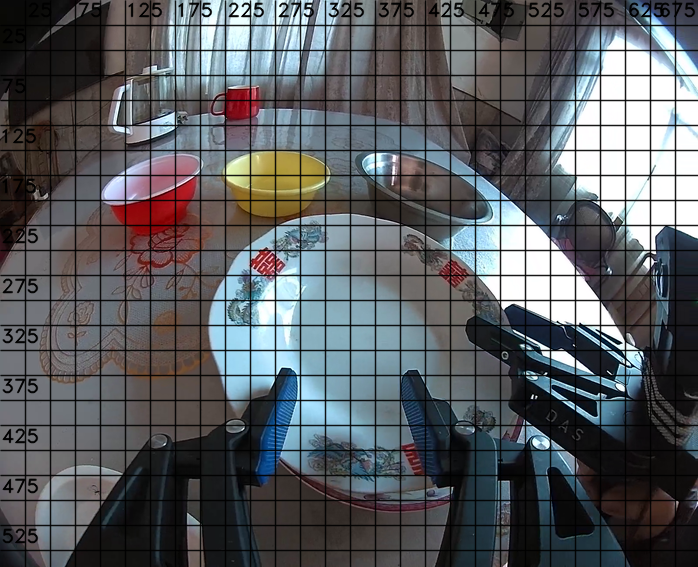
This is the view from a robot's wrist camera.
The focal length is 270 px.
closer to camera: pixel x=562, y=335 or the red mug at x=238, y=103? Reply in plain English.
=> Looking at pixel x=562, y=335 and the red mug at x=238, y=103, what sits nearer the lens is pixel x=562, y=335.
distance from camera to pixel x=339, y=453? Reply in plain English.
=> Along the camera's viewing axis, pixel x=339, y=453 is 10.9 cm out.
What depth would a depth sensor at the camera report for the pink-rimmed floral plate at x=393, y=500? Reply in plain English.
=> The image puts the pink-rimmed floral plate at x=393, y=500 at a depth of 9.9 cm.
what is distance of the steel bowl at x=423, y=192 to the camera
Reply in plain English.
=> By my estimate, the steel bowl at x=423, y=192 is 33.2 cm from the camera.
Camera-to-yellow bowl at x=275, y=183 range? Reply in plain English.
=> The distance from the camera to the yellow bowl at x=275, y=183 is 29.6 cm.
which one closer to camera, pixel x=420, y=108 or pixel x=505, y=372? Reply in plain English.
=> Of the two, pixel x=420, y=108 and pixel x=505, y=372, the one nearest the camera is pixel x=505, y=372.
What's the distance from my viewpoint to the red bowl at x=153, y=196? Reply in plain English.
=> In camera coordinates, the red bowl at x=153, y=196 has a depth of 17.1 cm.
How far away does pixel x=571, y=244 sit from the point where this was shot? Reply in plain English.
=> Pixel x=571, y=244 appears at a camera distance of 148.7 cm.
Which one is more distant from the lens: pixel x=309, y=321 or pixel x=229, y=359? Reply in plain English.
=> Of pixel x=309, y=321 and pixel x=229, y=359, the one farther from the camera is pixel x=309, y=321.
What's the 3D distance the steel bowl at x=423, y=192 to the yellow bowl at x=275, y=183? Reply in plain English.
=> The steel bowl at x=423, y=192 and the yellow bowl at x=275, y=183 are 19.5 cm apart.
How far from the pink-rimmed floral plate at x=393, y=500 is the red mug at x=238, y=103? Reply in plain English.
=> From the red mug at x=238, y=103 to the pink-rimmed floral plate at x=393, y=500 it is 73.7 cm.
